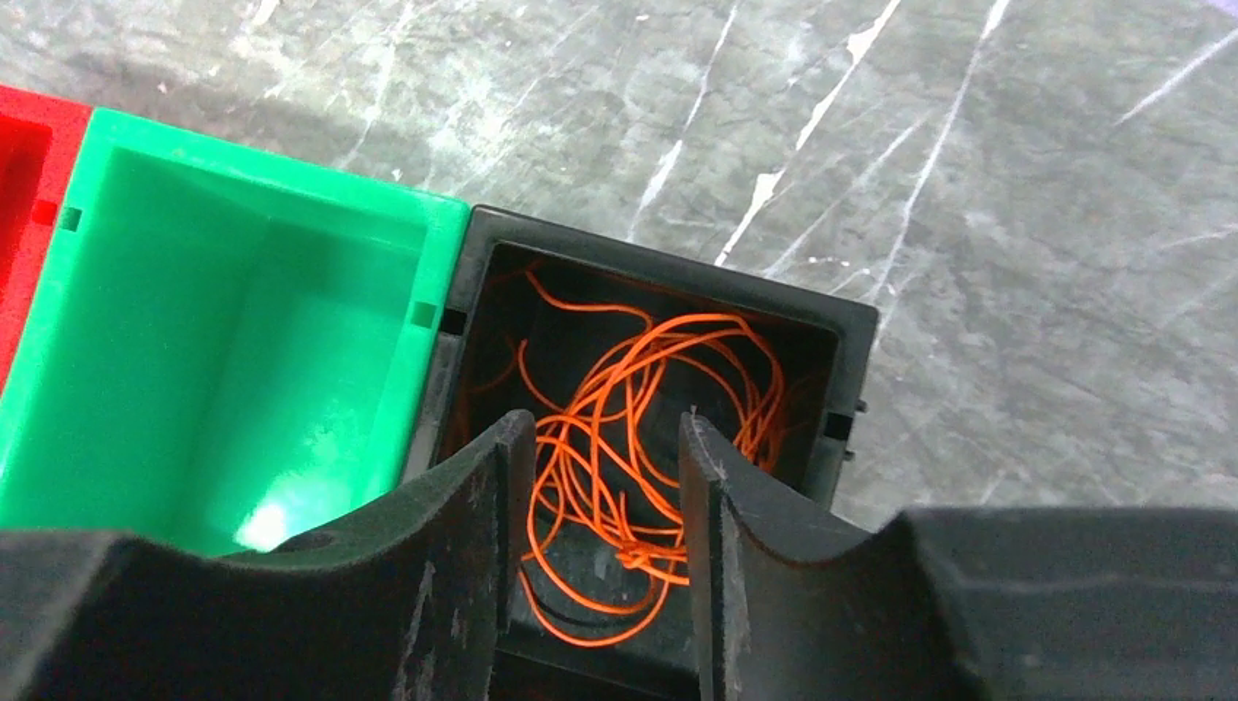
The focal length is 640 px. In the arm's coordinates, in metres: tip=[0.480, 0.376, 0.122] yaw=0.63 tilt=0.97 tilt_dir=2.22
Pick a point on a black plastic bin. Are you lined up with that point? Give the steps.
Black plastic bin: pixel (818, 327)
Going straight down, the gripper lands at: (626, 420)
Offset right in the image ~ 0.057 m
Offset up in the image ~ 0.026 m
Image right, in the arm's axes = (cos(yaw), sin(yaw)) = (cos(0.63), sin(0.63)) = (0.808, 0.589)
Image up, in the arm's axes = (-sin(yaw), cos(yaw)) = (-0.589, 0.808)
Move = offset right * image right + offset up * image up = 0.057 * (0.808, 0.589) + 0.026 * (-0.589, 0.808) = (0.031, 0.055) m
New position = tip + move = (0.480, 0.376) + (0.031, 0.055) = (0.511, 0.431) m
Distance to move = sqrt(0.031**2 + 0.055**2) = 0.063 m
Lined up (within 0.02 m)? 0.063 >= 0.02, so no
